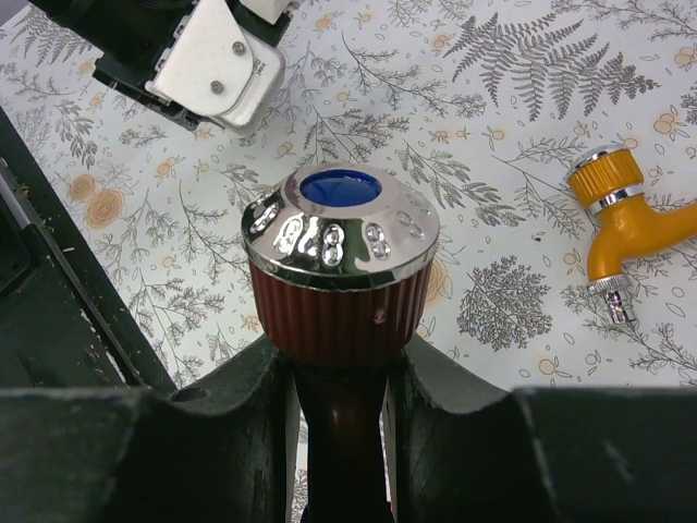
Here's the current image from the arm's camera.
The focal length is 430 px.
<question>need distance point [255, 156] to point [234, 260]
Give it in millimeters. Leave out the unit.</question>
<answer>95</answer>
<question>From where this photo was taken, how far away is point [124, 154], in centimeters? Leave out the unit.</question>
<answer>40.3</answer>
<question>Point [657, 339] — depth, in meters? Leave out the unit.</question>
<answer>0.248</answer>
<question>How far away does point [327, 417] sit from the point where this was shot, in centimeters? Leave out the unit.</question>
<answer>9.6</answer>
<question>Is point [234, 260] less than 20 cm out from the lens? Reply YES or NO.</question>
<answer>NO.</answer>
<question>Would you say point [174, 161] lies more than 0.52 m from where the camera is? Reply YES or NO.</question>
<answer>NO.</answer>
